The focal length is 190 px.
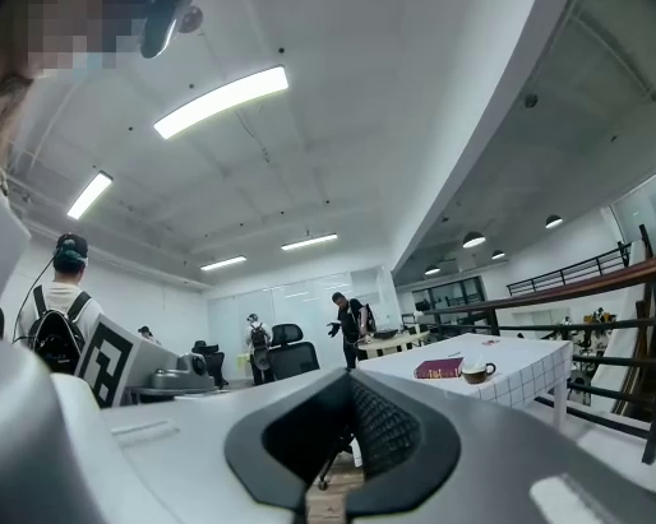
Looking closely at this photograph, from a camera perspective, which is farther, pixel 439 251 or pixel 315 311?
pixel 439 251

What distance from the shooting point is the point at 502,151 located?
2.40 metres

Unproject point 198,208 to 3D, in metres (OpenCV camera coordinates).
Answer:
(-2.713, -1.139, 3.654)

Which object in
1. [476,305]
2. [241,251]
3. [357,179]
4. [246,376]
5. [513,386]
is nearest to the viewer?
[513,386]

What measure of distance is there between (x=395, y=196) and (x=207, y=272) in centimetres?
543.2

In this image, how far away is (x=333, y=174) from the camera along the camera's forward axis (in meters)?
3.48

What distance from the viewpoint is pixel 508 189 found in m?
3.40

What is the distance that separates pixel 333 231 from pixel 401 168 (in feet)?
9.54

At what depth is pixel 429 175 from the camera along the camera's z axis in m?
1.84

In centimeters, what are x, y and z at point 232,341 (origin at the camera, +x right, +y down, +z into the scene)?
(-267.7, 214.5, 486.8)

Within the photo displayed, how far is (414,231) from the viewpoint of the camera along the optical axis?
2.69 meters

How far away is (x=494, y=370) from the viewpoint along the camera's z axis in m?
0.52

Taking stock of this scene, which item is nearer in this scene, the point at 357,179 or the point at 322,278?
the point at 357,179

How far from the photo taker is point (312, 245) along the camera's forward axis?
5251 mm

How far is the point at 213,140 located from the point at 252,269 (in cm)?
357.5

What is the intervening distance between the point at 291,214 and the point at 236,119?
2446mm

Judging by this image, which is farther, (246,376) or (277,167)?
(246,376)

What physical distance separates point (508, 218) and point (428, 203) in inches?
200.32

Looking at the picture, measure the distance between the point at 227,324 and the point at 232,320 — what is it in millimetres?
205

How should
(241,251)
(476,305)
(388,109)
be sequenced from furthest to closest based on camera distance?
1. (241,251)
2. (388,109)
3. (476,305)

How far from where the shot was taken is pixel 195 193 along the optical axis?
3.26 metres

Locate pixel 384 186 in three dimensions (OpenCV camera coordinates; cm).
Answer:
(114.3, -157.0, 374.6)

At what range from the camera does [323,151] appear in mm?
2966
